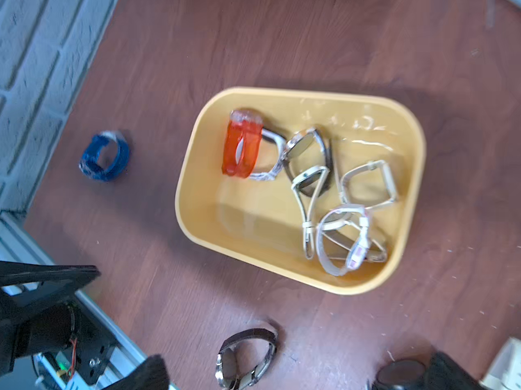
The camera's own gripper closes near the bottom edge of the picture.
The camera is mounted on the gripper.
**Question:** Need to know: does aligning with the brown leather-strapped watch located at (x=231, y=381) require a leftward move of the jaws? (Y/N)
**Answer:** Y

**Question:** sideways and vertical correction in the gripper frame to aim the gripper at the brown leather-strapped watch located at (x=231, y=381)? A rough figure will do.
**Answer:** 8 cm left, 20 cm down

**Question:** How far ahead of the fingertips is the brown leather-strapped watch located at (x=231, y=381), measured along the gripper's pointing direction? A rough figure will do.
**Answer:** 13 cm

